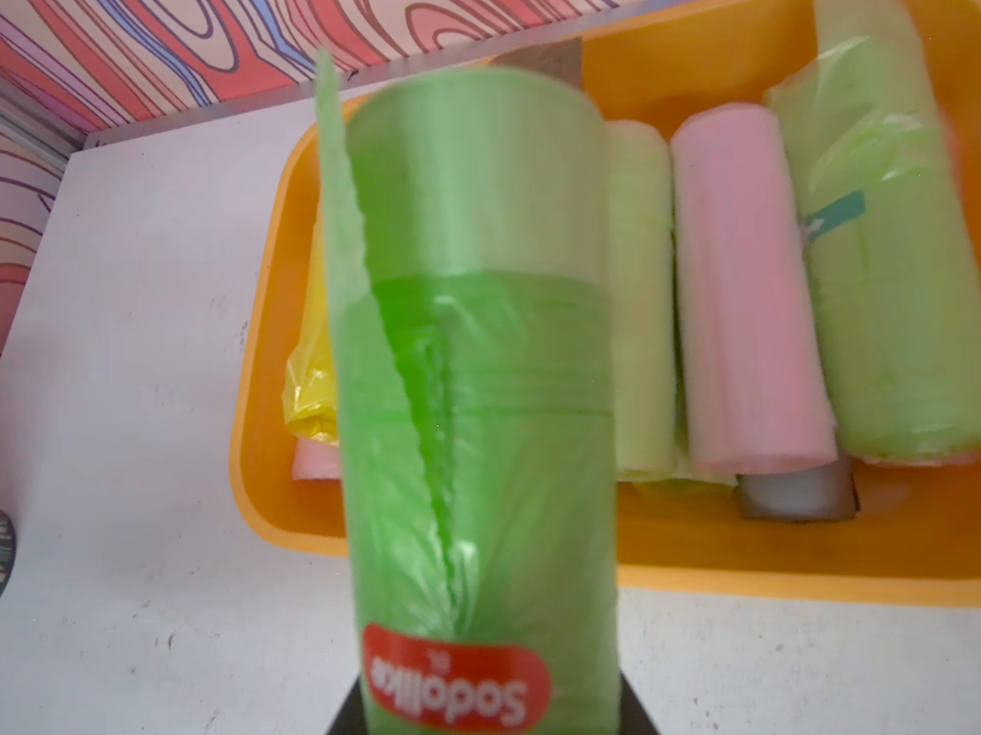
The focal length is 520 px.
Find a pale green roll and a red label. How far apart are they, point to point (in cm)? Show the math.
Pale green roll: pixel (642, 219), depth ≈ 21.0 cm
Red label: pixel (456, 687), depth ≈ 6.7 cm
Offset in the image plane ≈ 11.8 cm
Depth offset = 21.0 - 6.7 = 14.3 cm
Straight-line distance = sqrt(offset in the image plane^2 + depth offset^2) = sqrt(11.8^2 + 14.3^2) = 18.5 cm
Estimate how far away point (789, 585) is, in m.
0.178
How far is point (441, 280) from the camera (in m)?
0.071
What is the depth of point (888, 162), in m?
0.183
